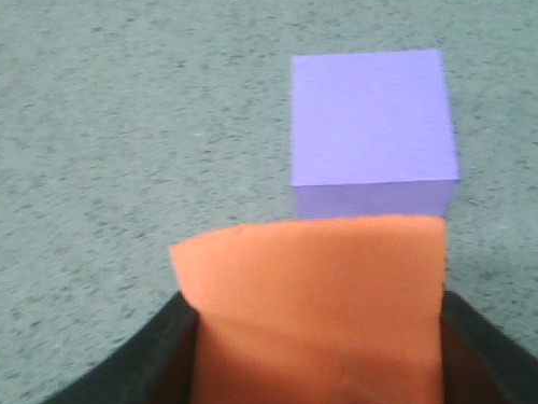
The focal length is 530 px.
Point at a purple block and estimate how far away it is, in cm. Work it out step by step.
Position in the image: (372, 128)
Endpoints: (293, 136), (452, 132)
Size in pixels = sqrt((452 - 293)^2 + (136 - 132)^2) = 159 px
Physical size ≈ 6.0 cm
Distance from the camera = focal length * physical size / size in pixels = 530 * 6.0 / 159 = 20.0 cm
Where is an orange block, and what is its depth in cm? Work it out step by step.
Position in the image: (317, 384)
Endpoints: (197, 353), (440, 350)
Size in pixels = sqrt((440 - 197)^2 + (353 - 350)^2) = 243 px
Physical size ≈ 4.8 cm
Distance from the camera = focal length * physical size / size in pixels = 530 * 4.8 / 243 = 10.5 cm
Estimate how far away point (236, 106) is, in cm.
28.3
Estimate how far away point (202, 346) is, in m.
0.105
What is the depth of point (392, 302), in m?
0.105
